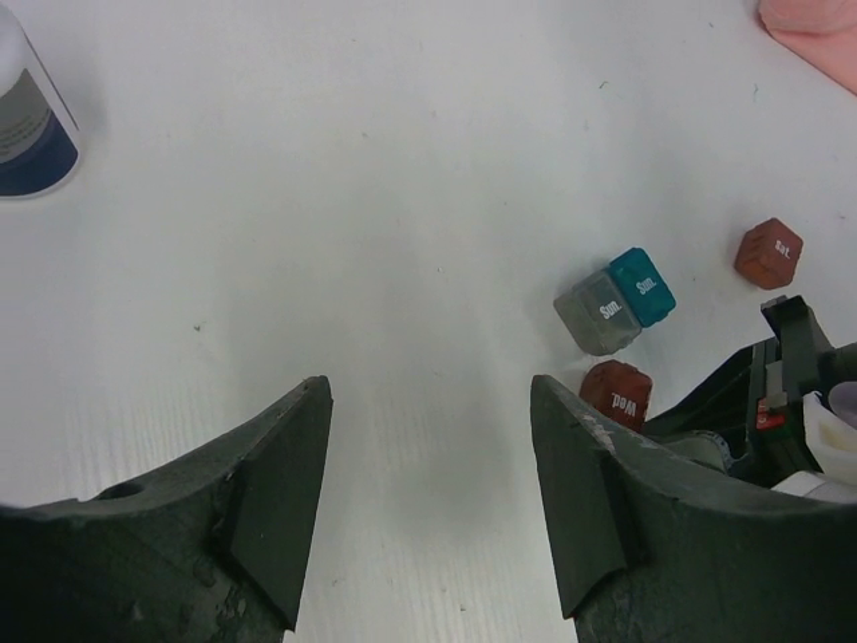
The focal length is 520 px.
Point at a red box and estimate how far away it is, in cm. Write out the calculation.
Position in the image: (769, 253)
Opposite edges: (758, 285), (780, 223)
Apparent size = √((780 − 758)² + (285 − 223)²) = 66 px
Physical size ≈ 4.0 cm
Depth = focal length × physical size / apparent size = 520 × 4.0 / 66 = 31.5 cm
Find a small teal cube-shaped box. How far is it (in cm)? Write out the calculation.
Position in the image: (638, 280)
Opposite edges: (623, 255), (662, 319)
Apparent size = √((662 − 623)² + (319 − 255)²) = 75 px
Physical size ≈ 4.0 cm
Depth = focal length × physical size / apparent size = 520 × 4.0 / 75 = 27.7 cm
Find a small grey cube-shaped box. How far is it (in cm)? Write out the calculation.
Position in the image: (596, 314)
Opposite edges: (577, 284), (619, 349)
Apparent size = √((619 − 577)² + (349 − 284)²) = 77 px
Physical size ≈ 3.9 cm
Depth = focal length × physical size / apparent size = 520 × 3.9 / 77 = 26.3 cm
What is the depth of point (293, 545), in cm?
10.8
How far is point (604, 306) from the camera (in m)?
0.266
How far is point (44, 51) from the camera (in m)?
0.230
